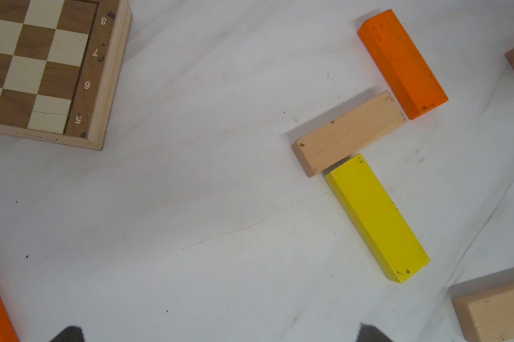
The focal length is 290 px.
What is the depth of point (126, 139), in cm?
23.3
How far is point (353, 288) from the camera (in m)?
0.21
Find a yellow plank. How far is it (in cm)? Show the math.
Pixel: (381, 225)
Opposite edges: (358, 231), (396, 207)
Size in pixels = √((396 − 358)² + (231 − 207)²) = 45 px
Physical size ≈ 3.2 cm
Distance = focal length × physical size ÷ size in pixels = 290 × 3.2 ÷ 45 = 20.6 cm
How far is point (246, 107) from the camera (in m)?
0.24
